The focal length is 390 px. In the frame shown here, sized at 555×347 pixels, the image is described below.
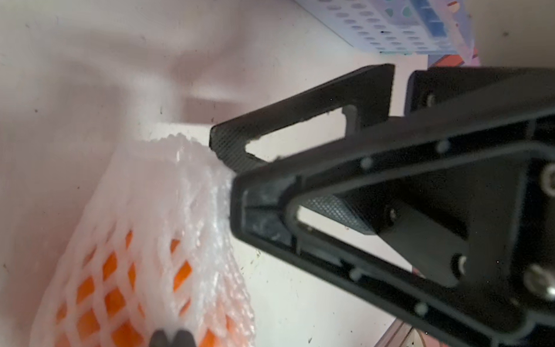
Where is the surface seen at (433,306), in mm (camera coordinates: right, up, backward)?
(38, -32, -122)

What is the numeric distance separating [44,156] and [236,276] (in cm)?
6.8

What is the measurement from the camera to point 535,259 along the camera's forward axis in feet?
0.388

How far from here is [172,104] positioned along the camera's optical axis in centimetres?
15.9

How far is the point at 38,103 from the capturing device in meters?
0.105

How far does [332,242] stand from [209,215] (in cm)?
3.3

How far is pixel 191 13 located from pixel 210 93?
0.118 feet

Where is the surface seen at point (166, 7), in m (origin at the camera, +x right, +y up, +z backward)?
(-0.044, 0.063, -0.150)

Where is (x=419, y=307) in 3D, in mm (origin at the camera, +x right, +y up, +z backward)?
(33, -31, -118)

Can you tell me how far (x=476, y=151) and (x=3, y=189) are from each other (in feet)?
0.405

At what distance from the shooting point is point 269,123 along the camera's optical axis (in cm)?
16.2

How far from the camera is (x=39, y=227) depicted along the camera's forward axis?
11.3cm

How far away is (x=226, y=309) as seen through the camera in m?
0.111

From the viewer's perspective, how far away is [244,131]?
0.161 meters

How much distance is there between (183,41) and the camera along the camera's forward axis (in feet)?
0.530

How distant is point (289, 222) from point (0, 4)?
9.7 centimetres

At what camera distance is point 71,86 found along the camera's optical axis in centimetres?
11.4
